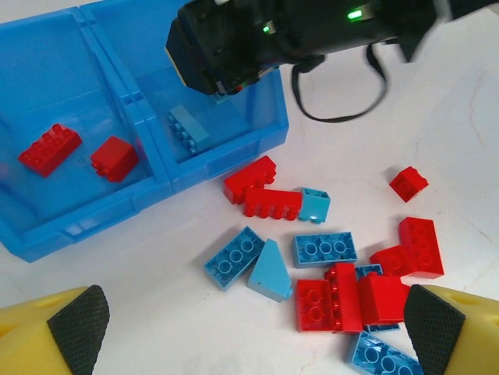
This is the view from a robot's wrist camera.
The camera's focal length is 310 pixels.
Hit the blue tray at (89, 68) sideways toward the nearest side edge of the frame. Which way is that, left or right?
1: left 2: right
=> 1
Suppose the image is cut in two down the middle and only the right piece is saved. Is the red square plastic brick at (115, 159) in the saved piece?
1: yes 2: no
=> 2
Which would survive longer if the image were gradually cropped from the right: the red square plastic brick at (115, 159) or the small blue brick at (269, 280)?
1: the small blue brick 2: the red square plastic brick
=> 2
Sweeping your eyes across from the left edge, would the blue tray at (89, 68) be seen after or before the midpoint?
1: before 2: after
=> 1
